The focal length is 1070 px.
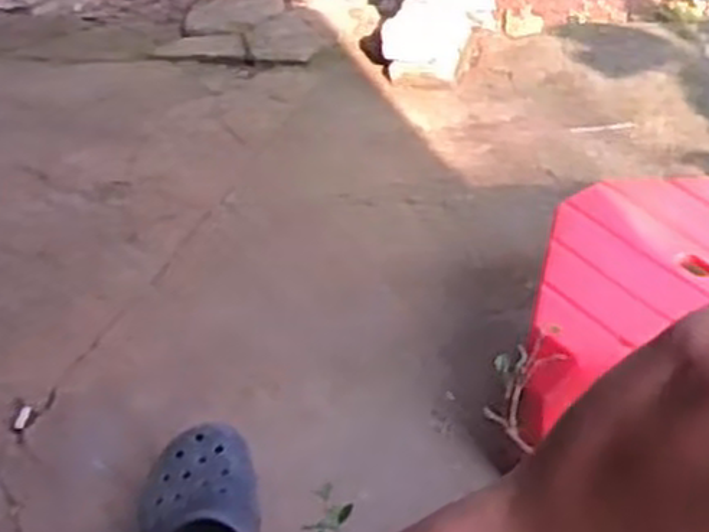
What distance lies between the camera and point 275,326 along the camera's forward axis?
127.7cm

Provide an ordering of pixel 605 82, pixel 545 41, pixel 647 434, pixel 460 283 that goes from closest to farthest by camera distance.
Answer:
pixel 647 434 → pixel 460 283 → pixel 605 82 → pixel 545 41

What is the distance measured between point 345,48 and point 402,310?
0.793m

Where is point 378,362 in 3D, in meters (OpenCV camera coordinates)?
(0.028, 0.109, 1.217)

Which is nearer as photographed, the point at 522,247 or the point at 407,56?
the point at 522,247

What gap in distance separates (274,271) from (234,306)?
2.81 inches

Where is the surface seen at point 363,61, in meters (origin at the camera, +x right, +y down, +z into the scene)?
(0.019, -0.351, 1.861)

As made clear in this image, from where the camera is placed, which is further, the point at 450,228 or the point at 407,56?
the point at 407,56

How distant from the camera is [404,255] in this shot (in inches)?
52.29

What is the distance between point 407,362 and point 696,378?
978mm

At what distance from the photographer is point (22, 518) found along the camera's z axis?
43.11 inches

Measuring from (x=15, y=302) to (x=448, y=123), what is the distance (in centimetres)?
67.5

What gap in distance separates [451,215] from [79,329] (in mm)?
469

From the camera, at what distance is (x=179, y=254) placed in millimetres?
1421

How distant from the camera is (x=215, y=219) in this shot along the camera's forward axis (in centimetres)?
147.4

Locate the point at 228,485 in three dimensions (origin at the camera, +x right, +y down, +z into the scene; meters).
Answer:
(-0.109, 0.193, 0.961)

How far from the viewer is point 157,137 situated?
5.716 feet

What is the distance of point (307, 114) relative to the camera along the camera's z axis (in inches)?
67.92

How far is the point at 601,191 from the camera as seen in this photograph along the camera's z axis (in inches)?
41.40

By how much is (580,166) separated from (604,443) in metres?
1.287

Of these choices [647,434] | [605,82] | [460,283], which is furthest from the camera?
[605,82]

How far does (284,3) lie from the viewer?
2.103 metres
